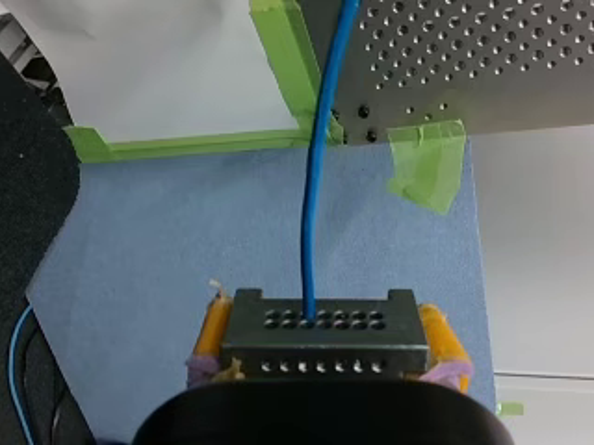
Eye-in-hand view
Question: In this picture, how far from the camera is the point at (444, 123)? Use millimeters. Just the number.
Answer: 508

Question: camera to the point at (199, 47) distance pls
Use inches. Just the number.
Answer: 19.6

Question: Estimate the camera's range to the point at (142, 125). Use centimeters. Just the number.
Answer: 60.1

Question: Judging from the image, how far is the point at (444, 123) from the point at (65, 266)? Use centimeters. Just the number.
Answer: 55.8

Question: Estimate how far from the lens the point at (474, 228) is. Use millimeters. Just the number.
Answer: 699

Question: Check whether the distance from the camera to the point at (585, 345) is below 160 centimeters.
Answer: Yes

